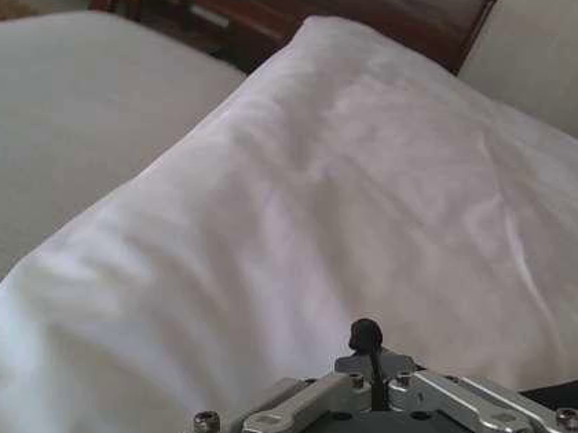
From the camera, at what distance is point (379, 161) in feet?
1.865

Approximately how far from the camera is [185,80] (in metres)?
1.088

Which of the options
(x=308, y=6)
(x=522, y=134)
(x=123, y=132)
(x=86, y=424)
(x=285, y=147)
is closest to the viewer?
(x=86, y=424)

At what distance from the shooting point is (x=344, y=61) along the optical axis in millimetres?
950

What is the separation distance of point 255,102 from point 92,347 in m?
0.431

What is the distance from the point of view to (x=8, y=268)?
1.634 feet

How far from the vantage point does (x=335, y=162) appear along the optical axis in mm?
520

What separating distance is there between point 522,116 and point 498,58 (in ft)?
6.785

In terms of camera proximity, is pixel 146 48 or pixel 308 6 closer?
pixel 146 48

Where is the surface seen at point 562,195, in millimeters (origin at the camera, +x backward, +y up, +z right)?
(-726, 29, 382)

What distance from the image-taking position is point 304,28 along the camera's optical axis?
1.248 meters

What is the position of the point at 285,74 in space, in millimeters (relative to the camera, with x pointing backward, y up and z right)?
(-764, 196, -3)

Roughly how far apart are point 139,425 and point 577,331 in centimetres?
32.2

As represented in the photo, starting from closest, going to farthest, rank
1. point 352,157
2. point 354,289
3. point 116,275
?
point 116,275
point 354,289
point 352,157

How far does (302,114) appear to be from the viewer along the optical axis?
2.036 ft

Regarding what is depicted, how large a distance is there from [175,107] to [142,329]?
75.0 centimetres

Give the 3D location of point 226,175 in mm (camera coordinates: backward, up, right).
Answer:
(-396, 29, -44)

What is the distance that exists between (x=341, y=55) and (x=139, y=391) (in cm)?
85.1

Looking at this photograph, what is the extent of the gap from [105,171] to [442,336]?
51.0 centimetres

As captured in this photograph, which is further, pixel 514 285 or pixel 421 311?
pixel 514 285

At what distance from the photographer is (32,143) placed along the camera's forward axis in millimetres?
682

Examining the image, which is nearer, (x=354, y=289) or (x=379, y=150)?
(x=354, y=289)

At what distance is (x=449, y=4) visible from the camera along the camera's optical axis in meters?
2.563
